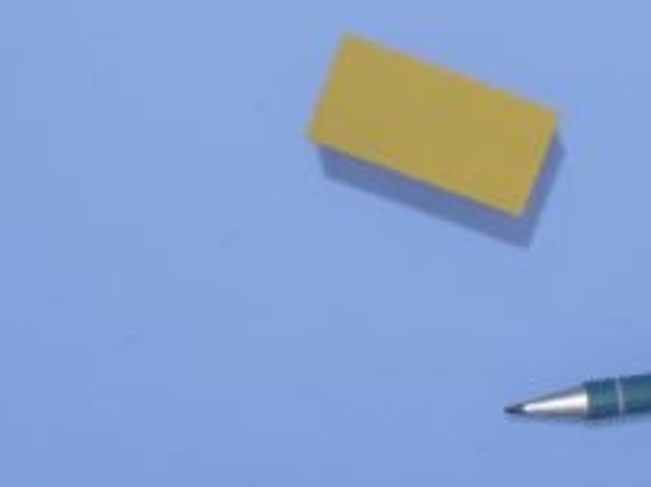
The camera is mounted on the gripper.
> How far away from the viewer does the block at [431, 123] sit in metres? Roughly is fine.
about 0.14 m
> How far away from the viewer does the surface at [399, 190] sit in metres? Roughly is fine.
about 0.16 m
> How far away from the viewer does the surface at [194, 120] sit in metres? Roughly is fine.
about 0.16 m
> How far away from the viewer does the surface at [588, 177] sit in metres? Roughly is fine.
about 0.15 m
> How far away from the viewer does the surface at [117, 418] sit in metres? Roughly is fine.
about 0.17 m
> How far away from the viewer does the surface at [274, 33] sit in metres? Roughly is fine.
about 0.16 m
